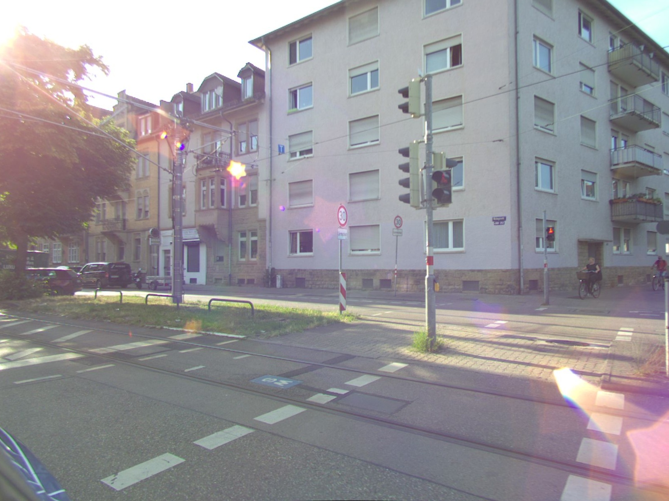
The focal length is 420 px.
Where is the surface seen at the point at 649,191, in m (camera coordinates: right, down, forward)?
(21.87, -3.97, 27.95)

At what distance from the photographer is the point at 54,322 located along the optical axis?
12060mm

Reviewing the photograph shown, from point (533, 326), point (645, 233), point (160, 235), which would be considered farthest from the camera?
point (160, 235)

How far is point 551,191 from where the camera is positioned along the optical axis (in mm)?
20249

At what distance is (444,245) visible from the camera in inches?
799

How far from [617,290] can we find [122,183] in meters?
26.0

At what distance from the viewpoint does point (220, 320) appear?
1052cm

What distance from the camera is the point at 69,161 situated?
53.9ft

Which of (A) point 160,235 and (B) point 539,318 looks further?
(A) point 160,235

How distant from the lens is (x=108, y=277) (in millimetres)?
29598

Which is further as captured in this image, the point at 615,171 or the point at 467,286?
the point at 615,171

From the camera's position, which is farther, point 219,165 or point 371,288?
point 219,165

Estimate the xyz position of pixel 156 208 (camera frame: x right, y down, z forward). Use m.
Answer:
(-14.26, -3.30, 34.18)

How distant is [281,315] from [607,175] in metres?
21.8

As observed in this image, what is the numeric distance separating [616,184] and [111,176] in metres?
27.8

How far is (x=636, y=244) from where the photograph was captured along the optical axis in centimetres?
2556

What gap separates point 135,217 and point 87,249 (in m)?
8.57

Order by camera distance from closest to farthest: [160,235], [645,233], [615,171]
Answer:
[615,171] → [645,233] → [160,235]

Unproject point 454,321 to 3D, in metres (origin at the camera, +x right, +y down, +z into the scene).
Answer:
(3.16, 1.81, 10.85)

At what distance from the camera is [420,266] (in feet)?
66.9

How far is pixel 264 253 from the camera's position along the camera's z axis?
2688 cm

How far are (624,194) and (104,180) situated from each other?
97.3 feet

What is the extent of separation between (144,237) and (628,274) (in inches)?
1384
